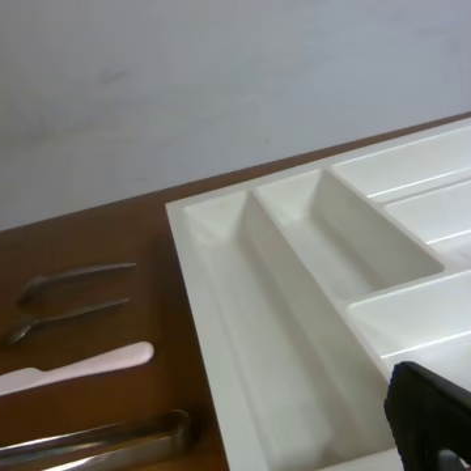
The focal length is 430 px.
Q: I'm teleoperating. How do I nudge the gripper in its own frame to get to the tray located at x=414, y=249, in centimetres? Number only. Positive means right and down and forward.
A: +16.3, +7.2, +20.2
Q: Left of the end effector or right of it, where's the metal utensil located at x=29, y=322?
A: left
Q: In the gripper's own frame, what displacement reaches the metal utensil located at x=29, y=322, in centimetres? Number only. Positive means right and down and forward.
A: -15.8, +18.6, +26.4
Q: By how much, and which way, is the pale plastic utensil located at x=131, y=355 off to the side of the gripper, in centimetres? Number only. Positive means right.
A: -4.7
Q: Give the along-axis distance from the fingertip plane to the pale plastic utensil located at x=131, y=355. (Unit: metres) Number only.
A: 0.195
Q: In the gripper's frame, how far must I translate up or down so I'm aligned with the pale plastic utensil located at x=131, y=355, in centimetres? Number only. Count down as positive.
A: +16.5
